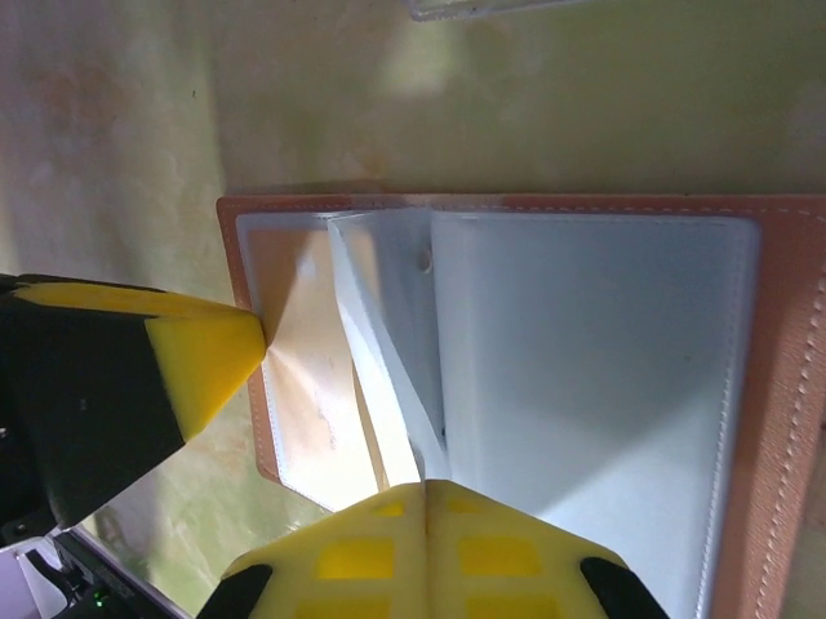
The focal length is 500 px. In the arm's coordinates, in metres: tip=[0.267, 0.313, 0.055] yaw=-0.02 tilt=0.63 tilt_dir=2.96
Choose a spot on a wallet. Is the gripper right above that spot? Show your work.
Wallet: pixel (600, 361)
Where the gripper would land: (514, 418)
Offset right in the picture ~ 0.019 m
Offset up in the picture ~ 0.019 m
Picture right, in the arm's axes = (cos(yaw), sin(yaw)) = (cos(-0.02), sin(-0.02)) = (1.000, -0.020)
Picture up, in the arm's axes = (-sin(yaw), cos(yaw)) = (0.020, 1.000)
Move = offset right * picture right + offset up * picture up = 0.019 * (1.000, -0.020) + 0.019 * (0.020, 1.000) = (0.019, 0.019) m
Goal = tip + move = (0.267, 0.313) + (0.019, 0.019) = (0.286, 0.332) m
Distance to move = sqrt(0.019**2 + 0.019**2) = 0.027 m
Lined up (within 0.02 m)? 0.027 >= 0.02, so no
